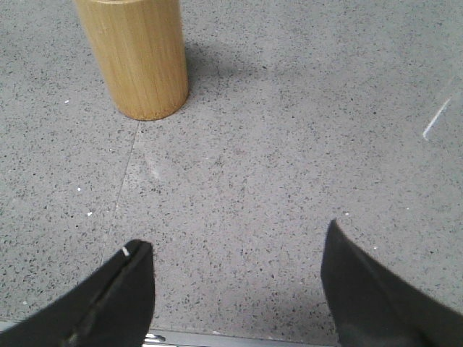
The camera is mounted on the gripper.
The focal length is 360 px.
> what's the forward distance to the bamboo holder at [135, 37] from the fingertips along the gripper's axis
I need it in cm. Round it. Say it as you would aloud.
Nineteen centimetres
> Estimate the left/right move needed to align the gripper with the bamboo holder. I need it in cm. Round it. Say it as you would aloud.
Left: seven centimetres
